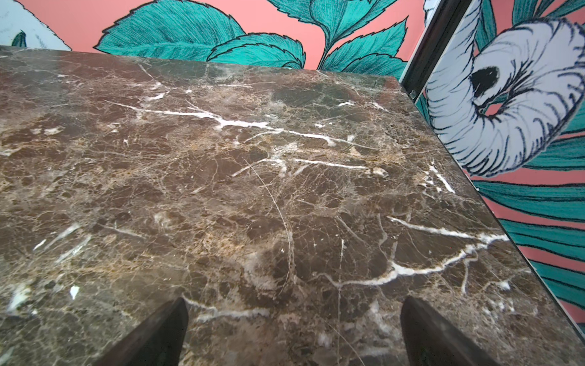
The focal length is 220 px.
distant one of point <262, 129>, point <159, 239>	point <262, 129>
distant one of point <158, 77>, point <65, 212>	point <158, 77>
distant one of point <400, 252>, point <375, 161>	point <375, 161>
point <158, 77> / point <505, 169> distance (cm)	46.4
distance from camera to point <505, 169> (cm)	28.8
